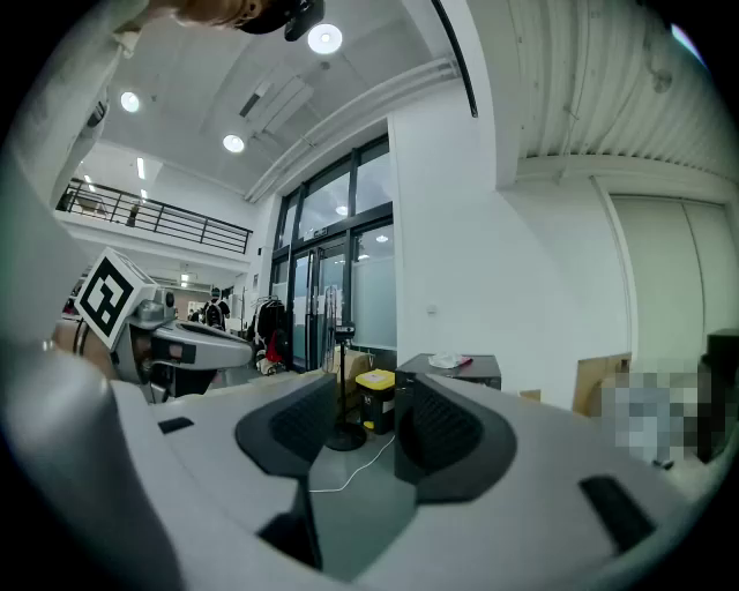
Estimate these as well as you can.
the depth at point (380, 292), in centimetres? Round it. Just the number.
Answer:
237
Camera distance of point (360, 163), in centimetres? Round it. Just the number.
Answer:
306
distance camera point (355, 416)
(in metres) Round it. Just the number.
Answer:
1.69
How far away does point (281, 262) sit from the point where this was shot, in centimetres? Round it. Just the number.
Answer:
407
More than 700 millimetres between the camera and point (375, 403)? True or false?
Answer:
True
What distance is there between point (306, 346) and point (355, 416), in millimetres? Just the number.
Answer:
1671
